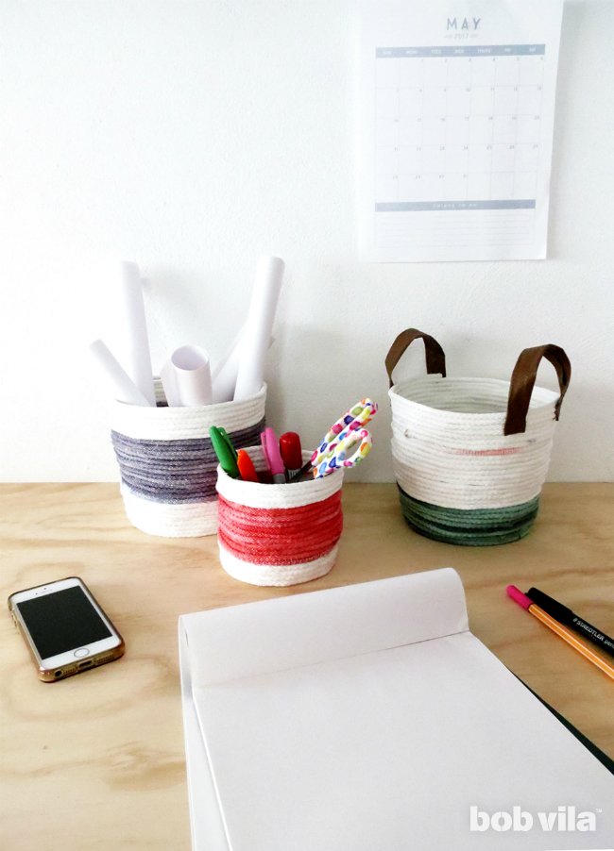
In the comparison between the notepad page at (322, 625) and the green marker at (224, 451), the closer to the camera is the notepad page.
Taking depth into account, the gold smartphone at (64, 628) and the notepad page at (322, 625) are 0.201 meters apart.
The distance from the camera to pixel (301, 25) is 0.809 meters.
The distance from the camera to the gold smartphone is 0.681 meters.
